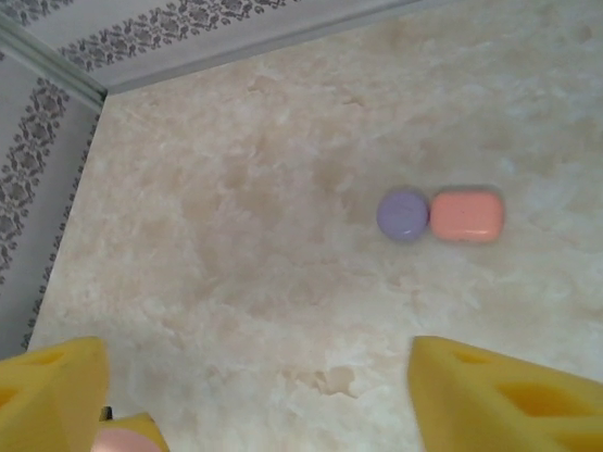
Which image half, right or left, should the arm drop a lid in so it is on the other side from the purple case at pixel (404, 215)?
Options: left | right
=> left
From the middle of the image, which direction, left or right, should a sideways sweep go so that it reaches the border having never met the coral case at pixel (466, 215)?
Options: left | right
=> left
